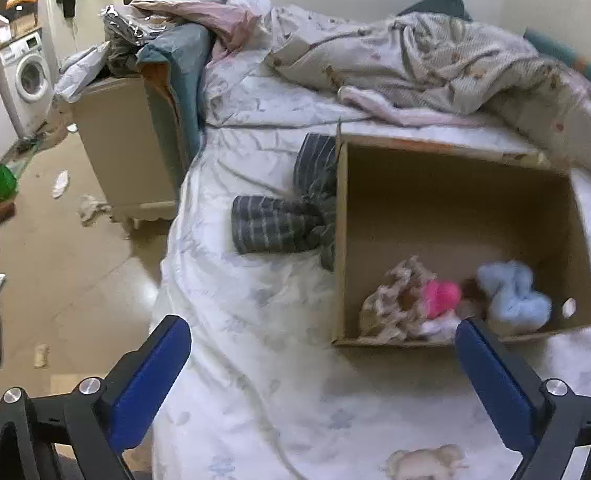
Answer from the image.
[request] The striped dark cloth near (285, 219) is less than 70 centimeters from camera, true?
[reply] yes
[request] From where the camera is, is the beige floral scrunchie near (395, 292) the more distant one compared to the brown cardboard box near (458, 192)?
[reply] no
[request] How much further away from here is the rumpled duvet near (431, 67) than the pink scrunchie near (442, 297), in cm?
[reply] by 38.0 centimeters
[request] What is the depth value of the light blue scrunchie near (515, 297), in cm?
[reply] I'd say 28.7 centimeters.
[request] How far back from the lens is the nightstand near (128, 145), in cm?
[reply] Looks like 79.1 centimeters.
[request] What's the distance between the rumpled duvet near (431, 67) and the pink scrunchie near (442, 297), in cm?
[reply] Straight line: 65.6 centimeters.
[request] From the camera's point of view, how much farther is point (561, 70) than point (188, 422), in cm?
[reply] I'd say 21.9 centimeters.
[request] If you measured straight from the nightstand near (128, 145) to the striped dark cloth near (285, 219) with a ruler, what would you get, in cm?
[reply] Looks like 63.9 centimeters.
